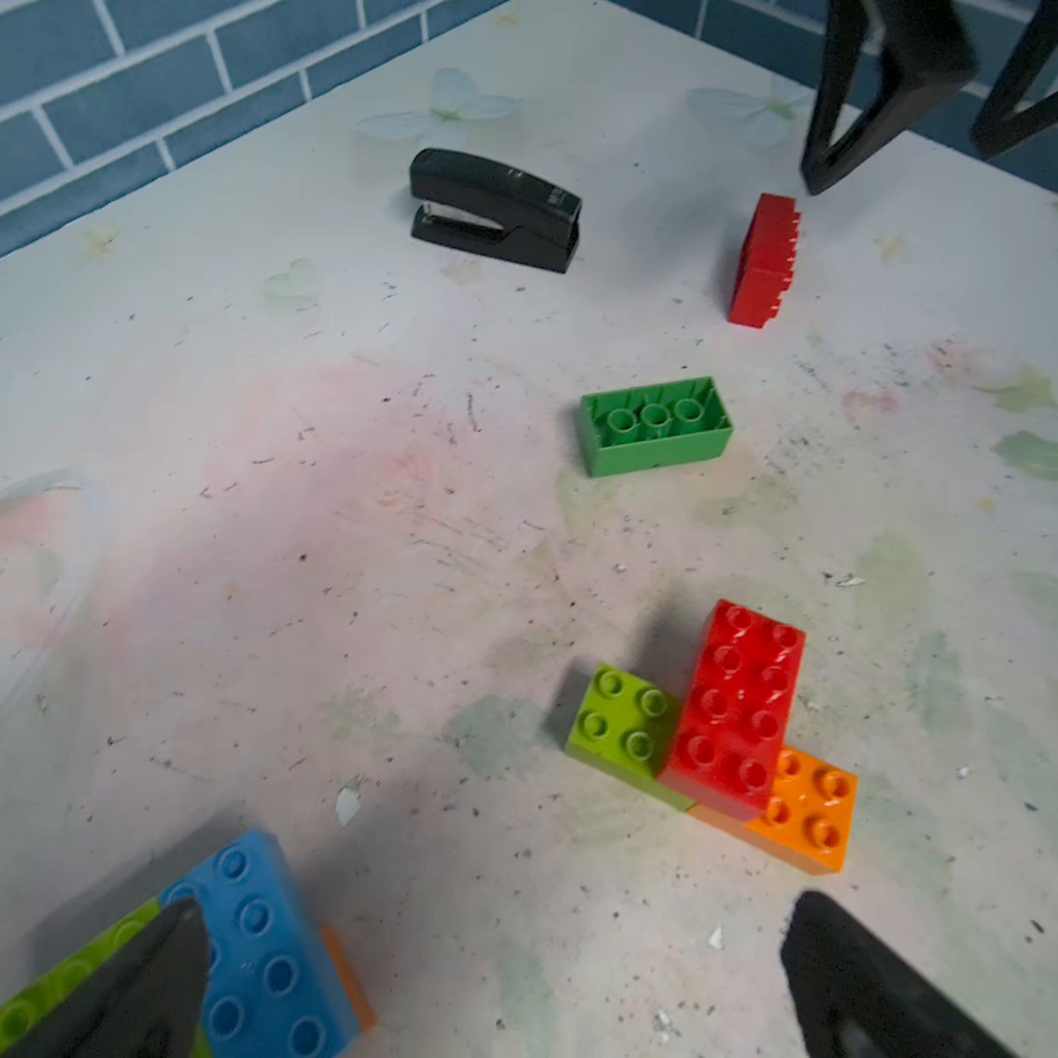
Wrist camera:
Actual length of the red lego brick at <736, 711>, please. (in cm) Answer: ~6.4 cm
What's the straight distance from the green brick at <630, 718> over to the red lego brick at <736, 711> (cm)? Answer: ~3.6 cm
